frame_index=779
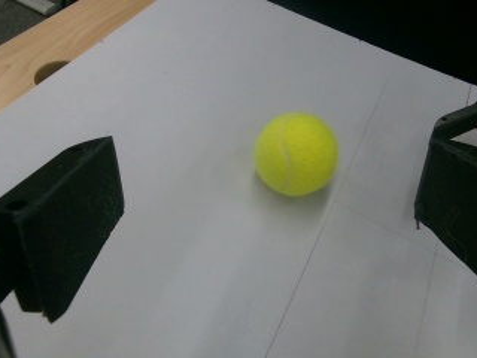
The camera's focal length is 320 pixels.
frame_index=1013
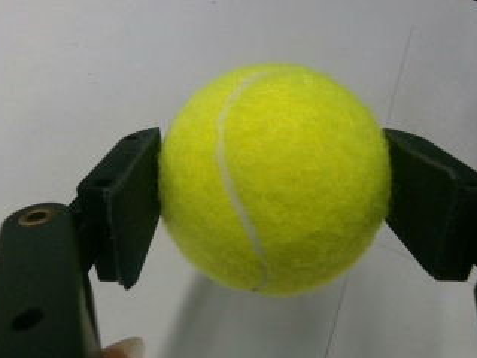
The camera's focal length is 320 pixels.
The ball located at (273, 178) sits 3.0 inches from the camera.
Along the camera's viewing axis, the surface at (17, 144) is 7.2 inches out.
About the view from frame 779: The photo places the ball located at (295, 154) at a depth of 9.1 inches.
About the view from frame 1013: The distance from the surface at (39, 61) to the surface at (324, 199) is 8.5 inches.
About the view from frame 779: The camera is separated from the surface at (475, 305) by 9.6 inches.
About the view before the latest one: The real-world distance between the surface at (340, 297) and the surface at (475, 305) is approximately 4.3 inches.
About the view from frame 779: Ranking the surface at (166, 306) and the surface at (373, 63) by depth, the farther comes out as the surface at (373, 63).
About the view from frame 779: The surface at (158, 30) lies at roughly 15.2 inches from the camera.
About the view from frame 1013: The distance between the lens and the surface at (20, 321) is 2.0 inches.
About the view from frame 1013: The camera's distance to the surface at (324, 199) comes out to 3.1 inches.
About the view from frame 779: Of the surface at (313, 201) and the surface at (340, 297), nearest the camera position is the surface at (340, 297).
